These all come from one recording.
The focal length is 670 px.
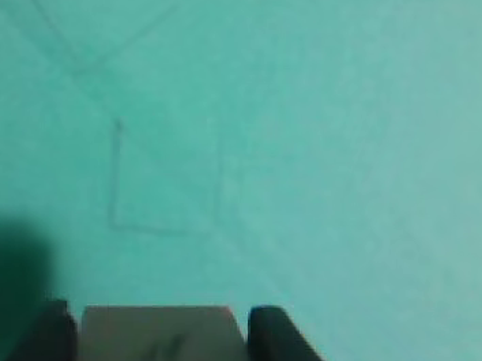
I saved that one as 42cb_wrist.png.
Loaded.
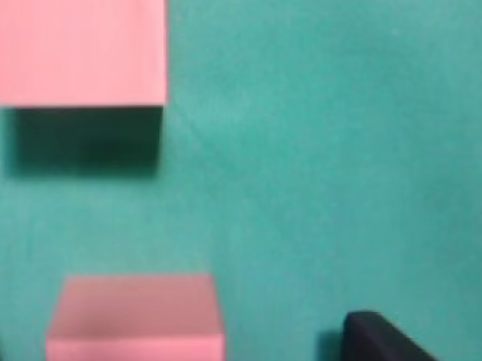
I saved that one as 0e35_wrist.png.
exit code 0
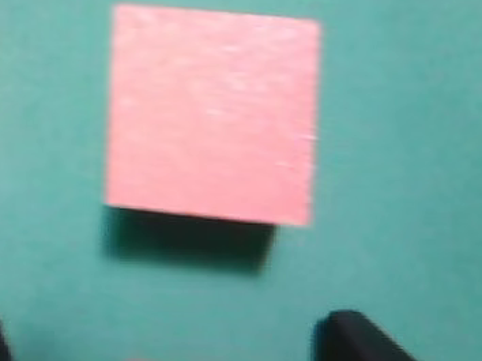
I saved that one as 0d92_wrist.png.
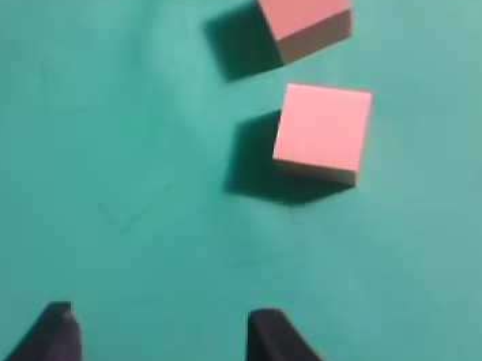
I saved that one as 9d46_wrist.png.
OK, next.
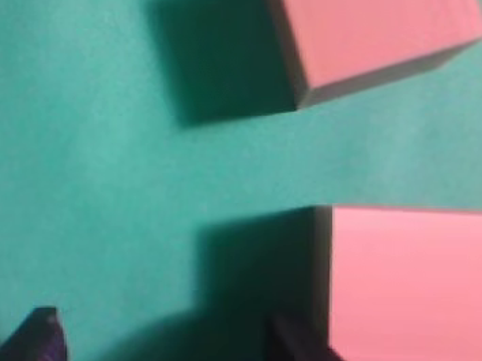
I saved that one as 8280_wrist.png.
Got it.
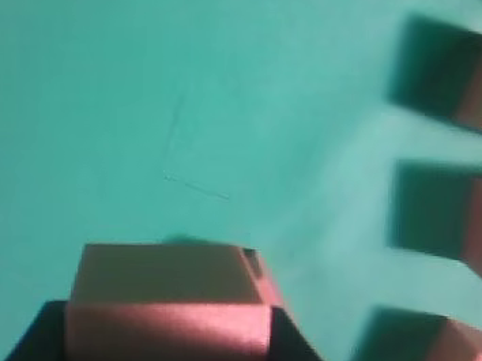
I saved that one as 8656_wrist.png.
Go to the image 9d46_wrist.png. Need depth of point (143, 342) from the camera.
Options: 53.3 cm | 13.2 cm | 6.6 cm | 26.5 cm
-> 26.5 cm
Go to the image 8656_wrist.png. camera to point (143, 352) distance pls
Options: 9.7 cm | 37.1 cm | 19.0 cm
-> 9.7 cm
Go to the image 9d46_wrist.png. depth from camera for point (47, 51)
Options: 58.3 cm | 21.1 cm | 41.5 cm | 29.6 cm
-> 29.6 cm
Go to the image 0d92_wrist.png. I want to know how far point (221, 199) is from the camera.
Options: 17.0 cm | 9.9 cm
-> 9.9 cm
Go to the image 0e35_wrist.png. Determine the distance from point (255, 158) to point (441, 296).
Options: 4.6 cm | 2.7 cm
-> 4.6 cm
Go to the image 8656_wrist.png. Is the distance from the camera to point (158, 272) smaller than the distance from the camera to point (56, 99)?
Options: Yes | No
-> Yes
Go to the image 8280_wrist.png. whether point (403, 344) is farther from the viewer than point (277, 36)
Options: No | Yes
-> No
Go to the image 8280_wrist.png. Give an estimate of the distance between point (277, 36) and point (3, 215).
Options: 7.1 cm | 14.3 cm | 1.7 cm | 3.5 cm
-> 7.1 cm
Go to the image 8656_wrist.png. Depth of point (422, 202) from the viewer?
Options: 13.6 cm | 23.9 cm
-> 23.9 cm
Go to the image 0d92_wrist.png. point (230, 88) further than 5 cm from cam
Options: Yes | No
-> Yes
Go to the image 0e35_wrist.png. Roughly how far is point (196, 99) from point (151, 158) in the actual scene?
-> 1.4 cm.
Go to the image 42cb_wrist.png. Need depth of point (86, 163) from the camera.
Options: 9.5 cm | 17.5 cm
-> 17.5 cm
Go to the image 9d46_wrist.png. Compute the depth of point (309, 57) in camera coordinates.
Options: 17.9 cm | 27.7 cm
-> 27.7 cm
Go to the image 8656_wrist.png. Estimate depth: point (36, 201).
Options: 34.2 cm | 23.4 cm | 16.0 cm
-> 23.4 cm
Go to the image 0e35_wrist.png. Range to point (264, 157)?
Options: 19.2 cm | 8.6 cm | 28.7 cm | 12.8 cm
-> 12.8 cm
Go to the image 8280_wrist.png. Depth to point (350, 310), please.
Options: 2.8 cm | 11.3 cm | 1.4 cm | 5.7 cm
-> 11.3 cm
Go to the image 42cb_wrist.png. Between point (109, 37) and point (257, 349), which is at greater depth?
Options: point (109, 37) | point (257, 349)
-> point (109, 37)
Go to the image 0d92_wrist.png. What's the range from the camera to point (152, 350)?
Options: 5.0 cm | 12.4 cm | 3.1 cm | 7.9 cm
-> 12.4 cm
